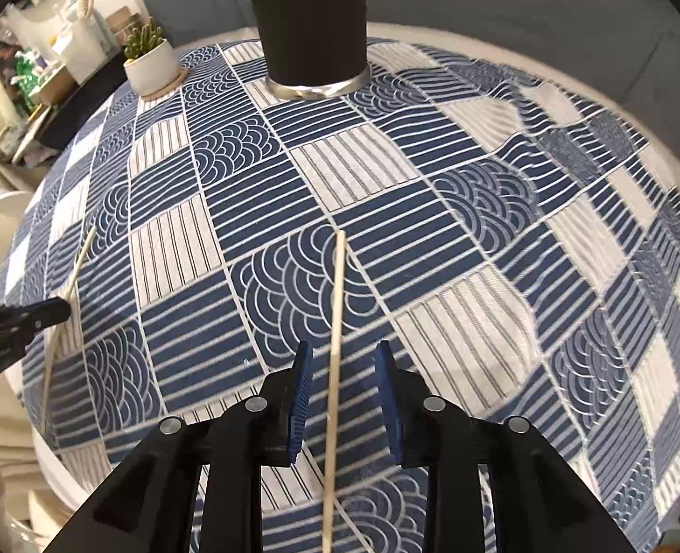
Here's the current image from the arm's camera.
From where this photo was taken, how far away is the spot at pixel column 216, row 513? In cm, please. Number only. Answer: 4.0
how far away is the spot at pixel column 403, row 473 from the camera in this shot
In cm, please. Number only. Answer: 12.2
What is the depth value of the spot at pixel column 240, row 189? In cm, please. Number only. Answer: 19.7
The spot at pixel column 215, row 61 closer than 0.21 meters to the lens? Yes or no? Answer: No
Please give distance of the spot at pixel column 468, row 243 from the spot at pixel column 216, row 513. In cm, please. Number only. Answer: 18.2
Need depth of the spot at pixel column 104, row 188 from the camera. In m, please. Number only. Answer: 0.221
